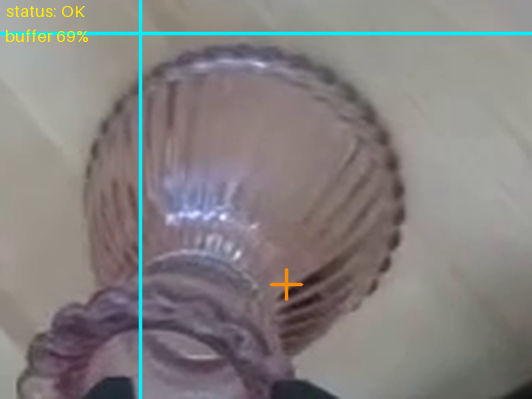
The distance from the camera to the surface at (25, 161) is 0.194 m.
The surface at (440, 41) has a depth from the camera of 0.177 m.
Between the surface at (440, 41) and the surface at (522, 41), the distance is 0.015 m.
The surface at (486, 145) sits 0.183 m from the camera.
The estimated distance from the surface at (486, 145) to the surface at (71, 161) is 0.086 m.
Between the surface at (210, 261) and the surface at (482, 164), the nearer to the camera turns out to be the surface at (210, 261).
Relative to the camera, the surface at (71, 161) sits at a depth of 0.193 m.
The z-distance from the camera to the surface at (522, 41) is 0.176 m.
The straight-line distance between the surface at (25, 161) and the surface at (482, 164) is 0.096 m.
